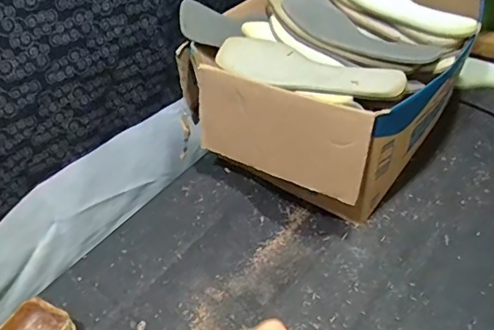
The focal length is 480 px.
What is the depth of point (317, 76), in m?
0.579
